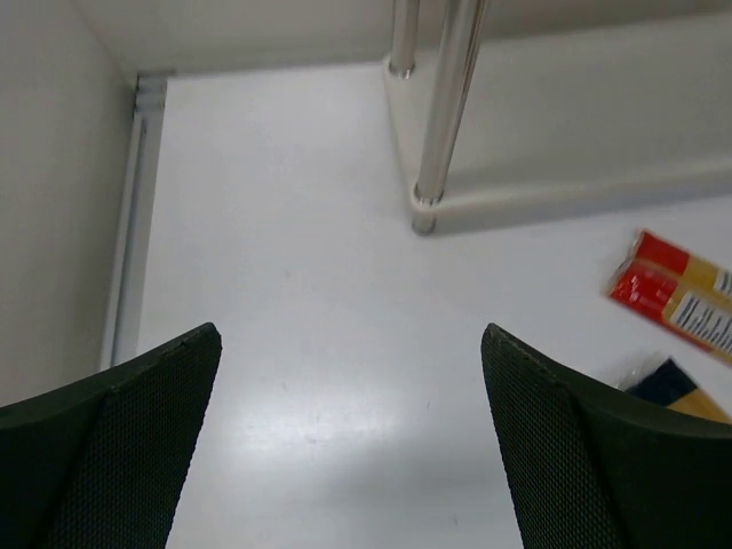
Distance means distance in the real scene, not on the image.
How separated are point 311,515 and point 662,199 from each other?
496 mm

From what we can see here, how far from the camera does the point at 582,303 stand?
45.9 centimetres

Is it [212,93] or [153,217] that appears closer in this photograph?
[153,217]

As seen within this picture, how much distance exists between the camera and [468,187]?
434 millimetres

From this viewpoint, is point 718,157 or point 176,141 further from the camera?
point 176,141

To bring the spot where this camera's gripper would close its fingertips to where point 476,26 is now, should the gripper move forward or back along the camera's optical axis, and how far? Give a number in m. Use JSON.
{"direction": "forward", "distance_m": 0.102}

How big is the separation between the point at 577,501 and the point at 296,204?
462 mm

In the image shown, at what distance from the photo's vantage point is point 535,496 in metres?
0.10

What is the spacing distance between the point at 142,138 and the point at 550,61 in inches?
19.50

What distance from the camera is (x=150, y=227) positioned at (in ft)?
1.68

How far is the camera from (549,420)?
0.09 m

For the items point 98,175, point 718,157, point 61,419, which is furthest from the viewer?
point 98,175

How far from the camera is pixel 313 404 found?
16.94 inches

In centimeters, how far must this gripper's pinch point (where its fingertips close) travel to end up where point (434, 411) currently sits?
30.5

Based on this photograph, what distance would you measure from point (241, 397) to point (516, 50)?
472mm

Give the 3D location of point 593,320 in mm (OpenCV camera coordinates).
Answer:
(230, 43, 452)

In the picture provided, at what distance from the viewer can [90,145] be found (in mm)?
509

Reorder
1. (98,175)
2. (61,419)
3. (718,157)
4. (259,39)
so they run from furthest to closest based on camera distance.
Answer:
(259,39) → (98,175) → (718,157) → (61,419)

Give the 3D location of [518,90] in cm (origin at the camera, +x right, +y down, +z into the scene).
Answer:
(16.3, -20.1, 47.7)

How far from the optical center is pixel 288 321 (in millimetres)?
460

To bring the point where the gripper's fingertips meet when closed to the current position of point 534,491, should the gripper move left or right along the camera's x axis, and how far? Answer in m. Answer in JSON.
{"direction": "right", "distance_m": 0.044}

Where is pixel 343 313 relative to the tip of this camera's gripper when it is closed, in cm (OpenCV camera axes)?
(-1.7, 1.9, 31.2)

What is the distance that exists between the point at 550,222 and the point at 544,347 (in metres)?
0.14

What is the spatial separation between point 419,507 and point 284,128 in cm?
44.0

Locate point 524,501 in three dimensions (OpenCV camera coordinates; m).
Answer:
(0.038, 0.053, 0.107)

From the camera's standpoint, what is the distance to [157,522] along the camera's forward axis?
0.346 ft

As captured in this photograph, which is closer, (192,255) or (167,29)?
(192,255)
